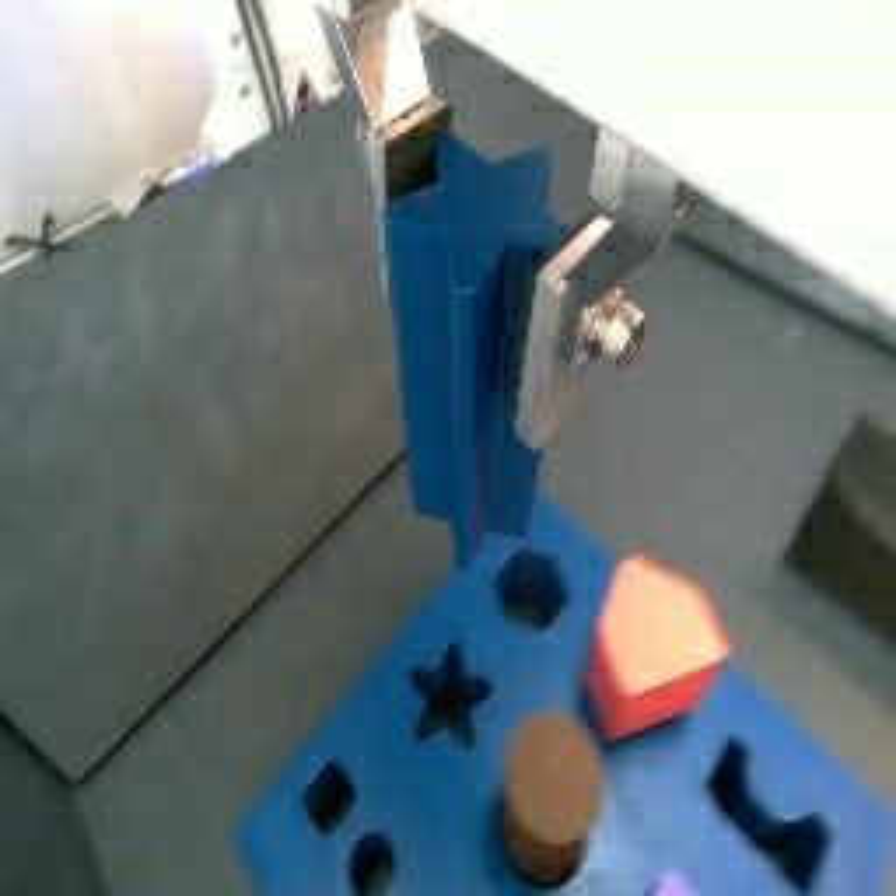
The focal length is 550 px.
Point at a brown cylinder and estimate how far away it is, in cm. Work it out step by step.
Position in the image: (554, 768)
Edge pixels: (506, 796), (597, 803)
Size in pixels = √((597 − 506)² + (803 − 796)²) = 91 px
True size ≈ 3.6 cm
Distance from the camera = focal length × true size ÷ size in pixels = 550 × 3.6 ÷ 91 = 21.8 cm
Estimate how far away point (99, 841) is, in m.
0.314
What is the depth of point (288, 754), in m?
0.334
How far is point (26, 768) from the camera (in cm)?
30.5
